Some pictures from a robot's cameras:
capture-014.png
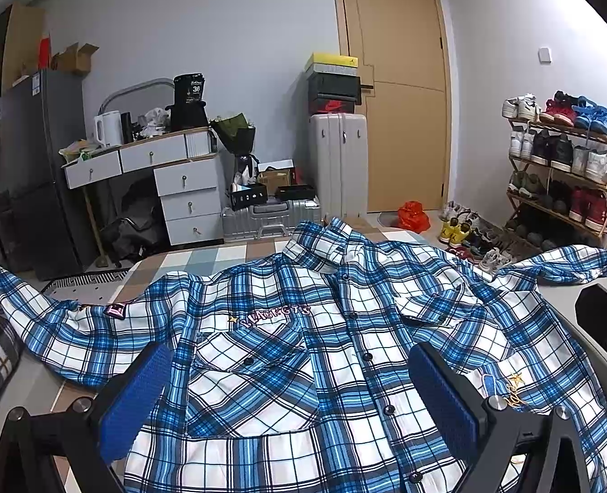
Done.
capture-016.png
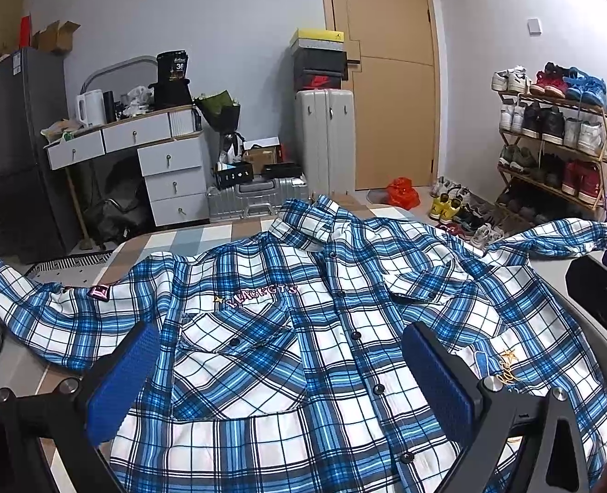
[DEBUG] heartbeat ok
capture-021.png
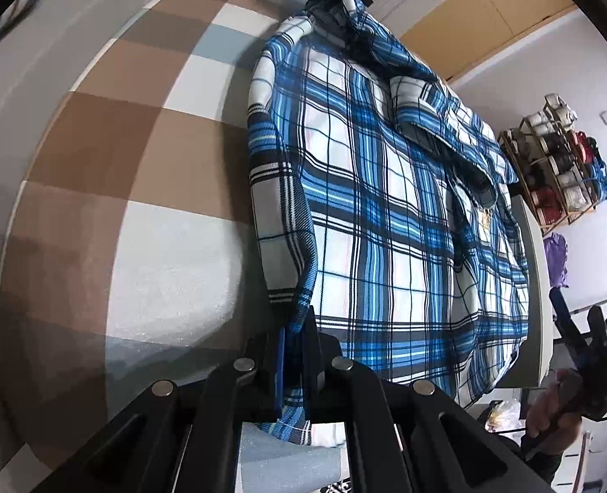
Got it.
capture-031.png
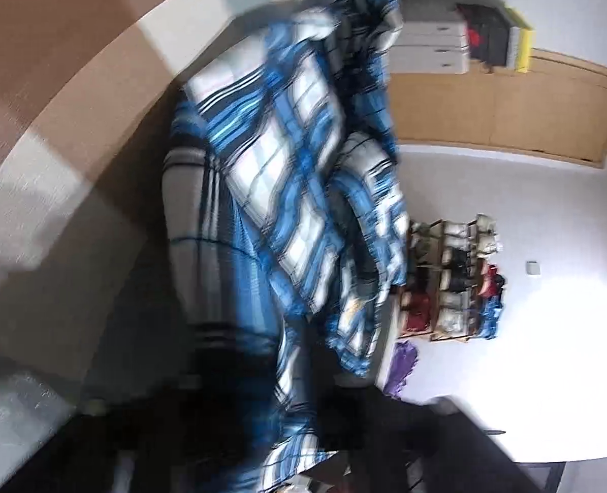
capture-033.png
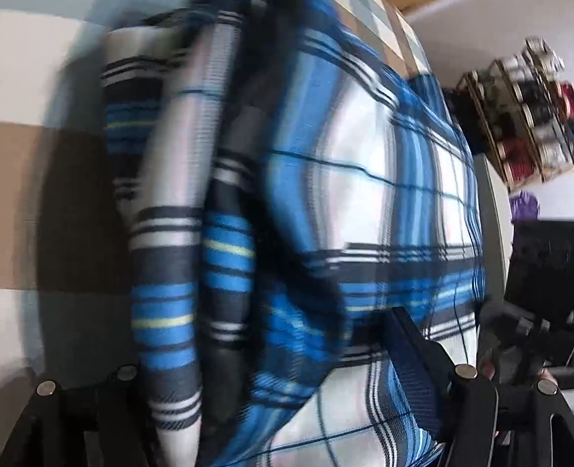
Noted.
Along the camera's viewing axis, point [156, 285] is 0.069 m out.
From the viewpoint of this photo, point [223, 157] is 0.084 m away.
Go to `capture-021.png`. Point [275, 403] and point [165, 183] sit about 0.157 m from each other.
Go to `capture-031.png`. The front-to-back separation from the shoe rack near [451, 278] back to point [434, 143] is 0.719 m.
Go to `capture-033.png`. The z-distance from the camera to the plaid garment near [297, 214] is 0.087 m.
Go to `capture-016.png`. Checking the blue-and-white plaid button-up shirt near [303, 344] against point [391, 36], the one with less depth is the blue-and-white plaid button-up shirt near [303, 344].
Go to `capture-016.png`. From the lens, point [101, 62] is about 1.276 m away.
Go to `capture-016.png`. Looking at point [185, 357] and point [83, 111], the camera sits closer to point [185, 357].
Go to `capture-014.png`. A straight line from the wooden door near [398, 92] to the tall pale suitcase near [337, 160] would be 0.951 m long.
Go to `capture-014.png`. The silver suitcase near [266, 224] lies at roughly 1.316 m from the camera.
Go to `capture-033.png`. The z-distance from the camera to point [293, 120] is 0.088 m.
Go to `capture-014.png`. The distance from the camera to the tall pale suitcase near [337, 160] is 1.477 m.
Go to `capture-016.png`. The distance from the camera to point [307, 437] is 0.215 m.
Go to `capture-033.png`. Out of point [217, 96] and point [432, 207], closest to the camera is point [217, 96].
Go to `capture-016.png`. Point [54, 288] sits 0.316 m from the camera.
